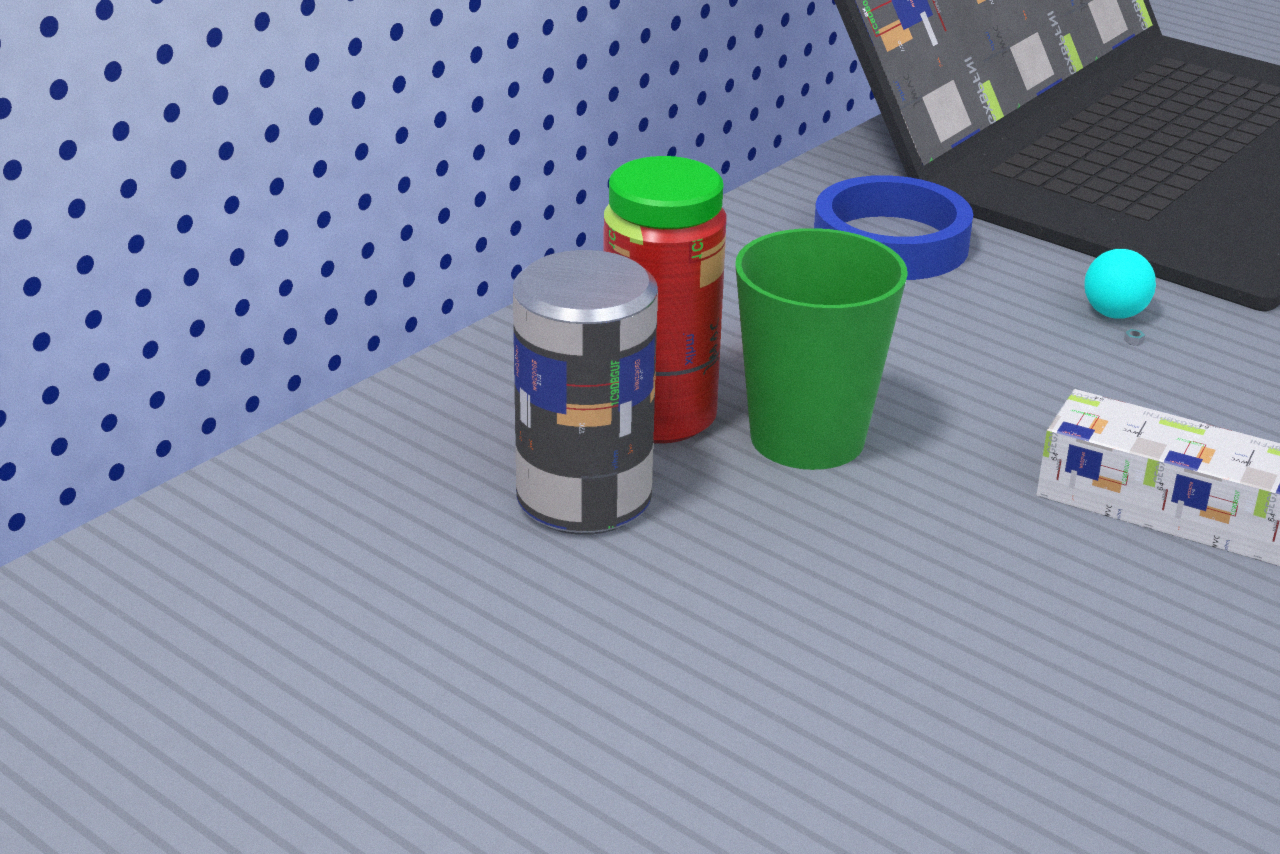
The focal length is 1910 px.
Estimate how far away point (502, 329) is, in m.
1.074
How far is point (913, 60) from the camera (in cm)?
123.5
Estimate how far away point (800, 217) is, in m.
1.203
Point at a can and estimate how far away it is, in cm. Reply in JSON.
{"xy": [584, 390], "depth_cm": 86.0}
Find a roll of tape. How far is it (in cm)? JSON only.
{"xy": [905, 205], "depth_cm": 120.0}
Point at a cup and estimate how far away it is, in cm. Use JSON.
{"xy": [815, 345], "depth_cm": 91.0}
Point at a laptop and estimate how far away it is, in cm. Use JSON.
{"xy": [1087, 130], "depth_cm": 129.9}
